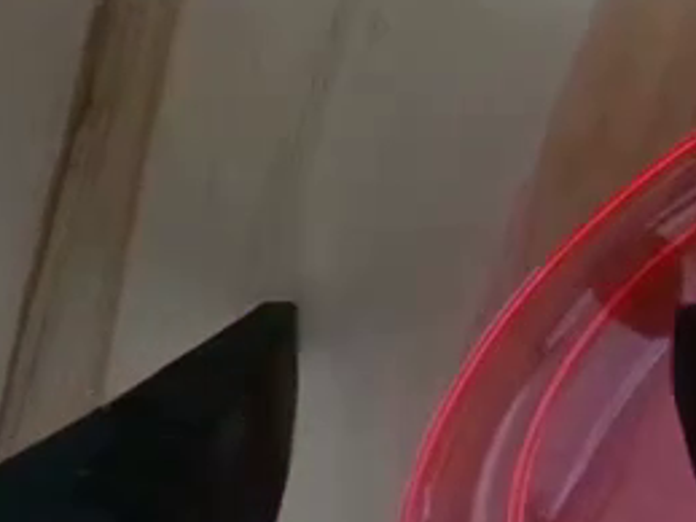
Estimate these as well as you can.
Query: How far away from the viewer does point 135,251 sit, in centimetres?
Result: around 10.6 centimetres
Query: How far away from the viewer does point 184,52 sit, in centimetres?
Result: around 9.5 centimetres
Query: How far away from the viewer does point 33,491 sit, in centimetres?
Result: around 6.5 centimetres
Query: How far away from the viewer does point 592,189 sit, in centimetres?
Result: around 10.2 centimetres
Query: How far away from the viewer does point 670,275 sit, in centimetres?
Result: around 10.7 centimetres
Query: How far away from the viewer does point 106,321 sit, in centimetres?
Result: around 11.0 centimetres
